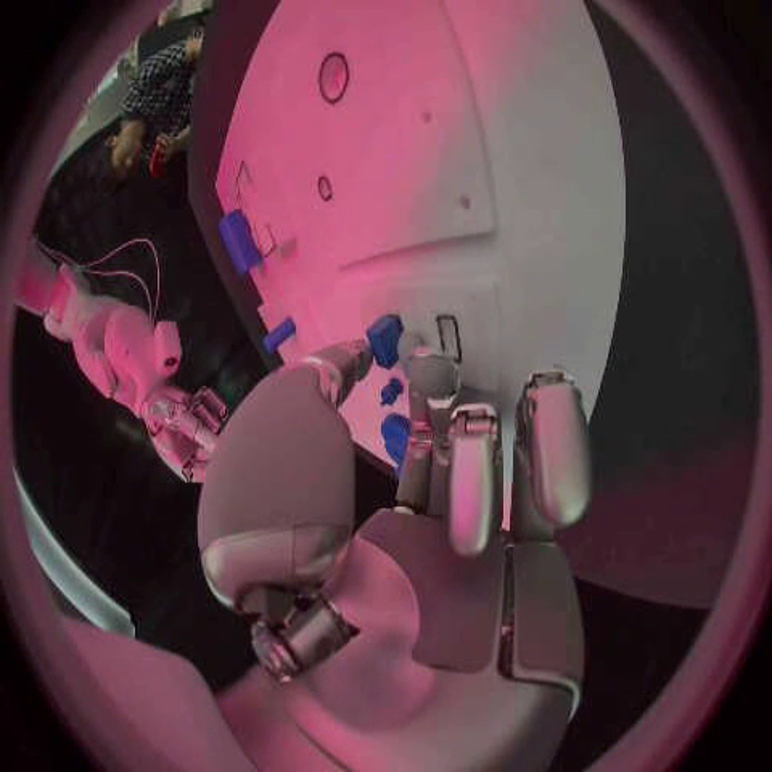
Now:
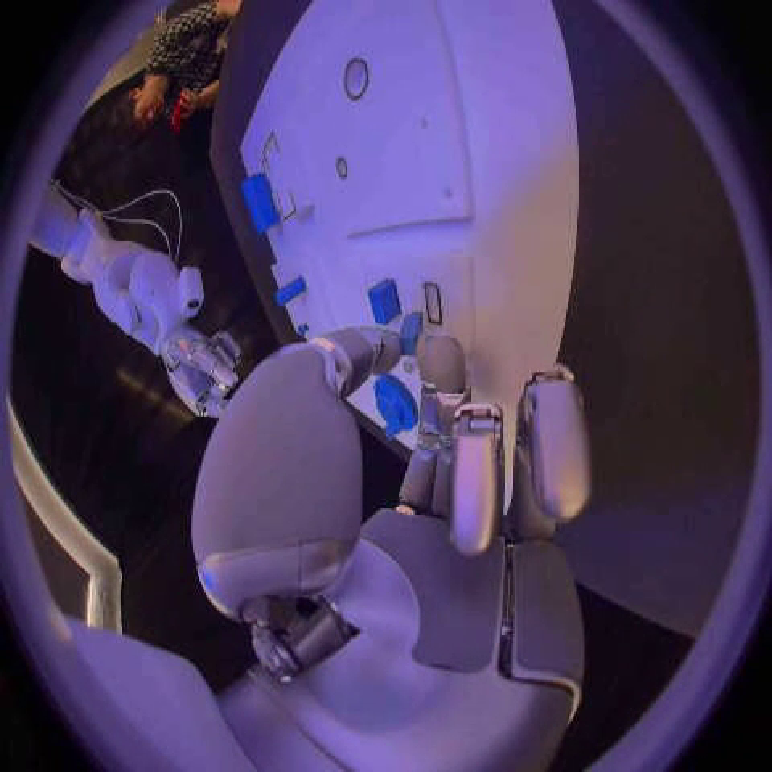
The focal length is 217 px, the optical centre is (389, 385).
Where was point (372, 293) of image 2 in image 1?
[372, 330]
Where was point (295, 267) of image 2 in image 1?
[282, 308]
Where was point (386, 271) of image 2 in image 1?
[389, 304]
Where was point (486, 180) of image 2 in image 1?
[511, 183]
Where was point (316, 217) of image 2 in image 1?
[300, 251]
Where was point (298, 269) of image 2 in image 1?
[285, 309]
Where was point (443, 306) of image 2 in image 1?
[462, 340]
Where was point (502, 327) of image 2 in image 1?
[535, 357]
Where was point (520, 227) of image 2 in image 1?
[555, 238]
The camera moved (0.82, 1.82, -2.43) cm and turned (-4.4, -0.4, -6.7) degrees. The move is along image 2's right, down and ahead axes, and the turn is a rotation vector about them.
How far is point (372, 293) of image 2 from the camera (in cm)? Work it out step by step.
Match in image 1: (372, 330)
Lens distortion: too large to triangulate
Depth by eye ≈ 14.7 cm
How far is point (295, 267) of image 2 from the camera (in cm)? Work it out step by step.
Match in image 1: (282, 308)
Lens distortion: too large to triangulate
Depth by eye ≈ 26.2 cm
